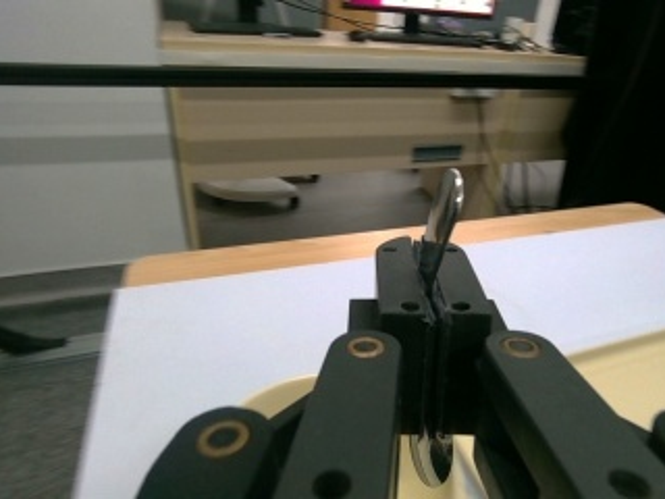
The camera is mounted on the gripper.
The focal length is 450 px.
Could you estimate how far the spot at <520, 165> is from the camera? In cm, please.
Close to 188.8 cm.

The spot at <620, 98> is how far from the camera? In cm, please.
The spot at <620, 98> sits about 131.0 cm away.

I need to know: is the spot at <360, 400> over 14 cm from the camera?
No.

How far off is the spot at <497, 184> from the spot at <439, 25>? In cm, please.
I get 69.2 cm.

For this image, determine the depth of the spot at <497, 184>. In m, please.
It's 1.804 m away.

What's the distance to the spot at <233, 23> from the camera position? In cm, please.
That's 148.9 cm.

